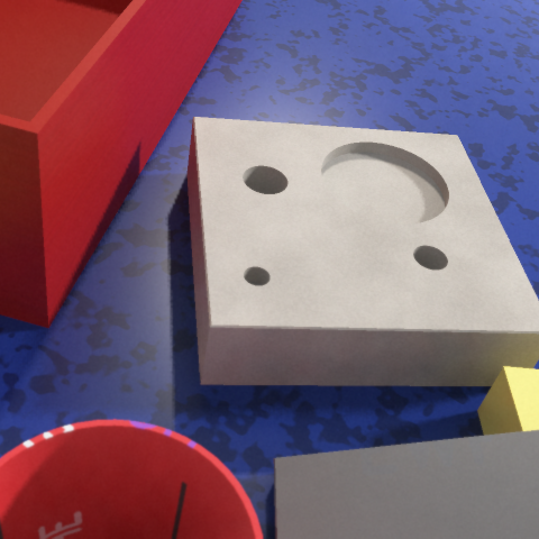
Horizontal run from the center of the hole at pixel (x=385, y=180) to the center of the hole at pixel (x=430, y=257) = 1.6in
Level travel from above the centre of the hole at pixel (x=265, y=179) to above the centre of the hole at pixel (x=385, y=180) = 1.7in
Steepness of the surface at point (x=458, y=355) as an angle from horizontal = 90 degrees
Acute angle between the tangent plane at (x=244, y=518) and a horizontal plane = 88 degrees
